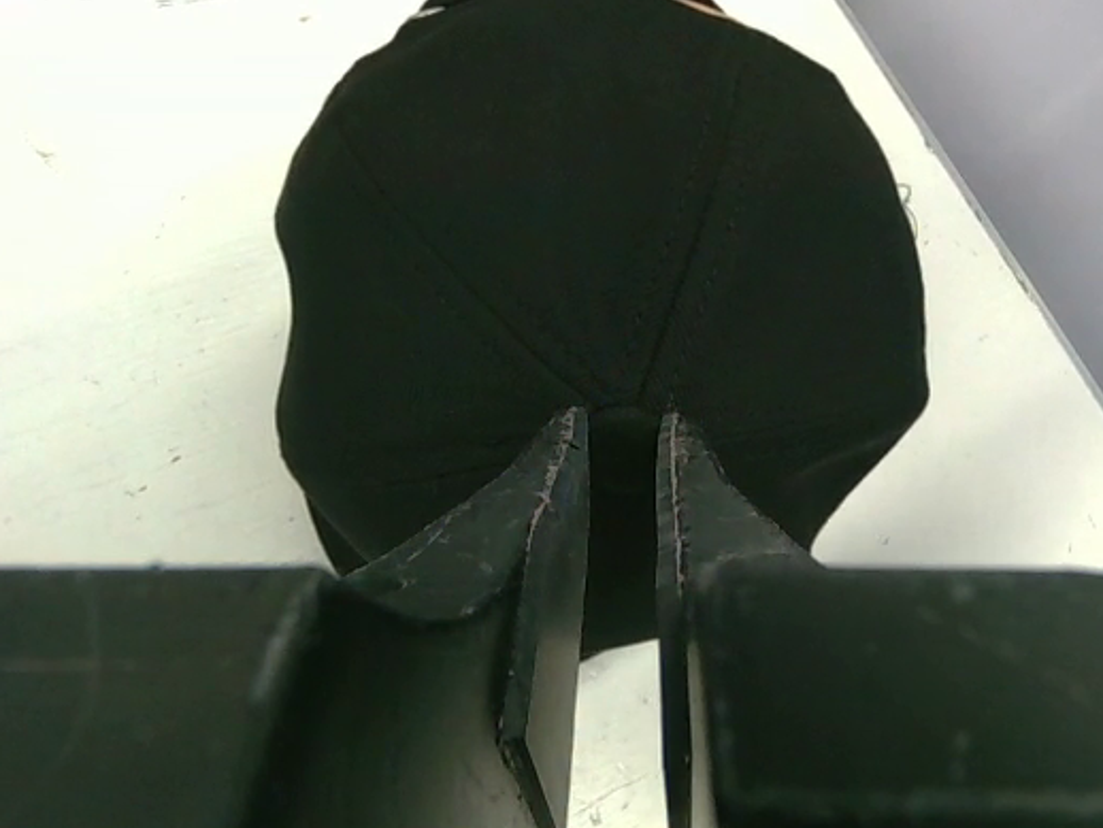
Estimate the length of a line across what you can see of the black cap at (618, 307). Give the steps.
True size ≈ 13.1 cm
Endpoints: (292, 324), (921, 292)
Size in the image = √((921 - 292)² + (324 - 292)²) = 630 px
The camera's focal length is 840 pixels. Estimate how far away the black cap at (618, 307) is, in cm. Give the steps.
Depth = focal length × true size / size in the image = 840 × 13.1 / 630 = 17.5 cm
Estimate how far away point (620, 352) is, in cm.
15.1
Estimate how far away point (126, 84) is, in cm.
37.8
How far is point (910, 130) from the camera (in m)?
0.523
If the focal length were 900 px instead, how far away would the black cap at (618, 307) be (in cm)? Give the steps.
Depth = focal length × true size / size in the image = 900 × 13.1 / 630 = 18.7 cm
